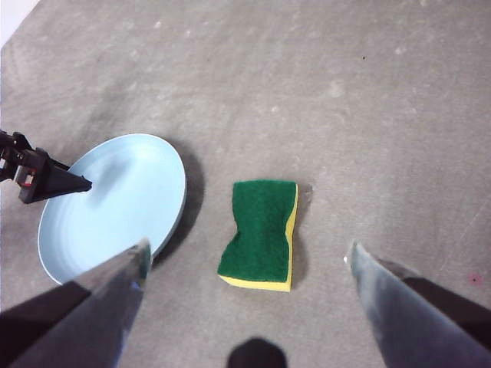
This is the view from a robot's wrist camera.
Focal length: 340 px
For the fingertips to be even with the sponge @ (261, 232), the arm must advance 169 mm.
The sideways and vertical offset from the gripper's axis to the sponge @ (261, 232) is 9 mm right and 88 mm down.
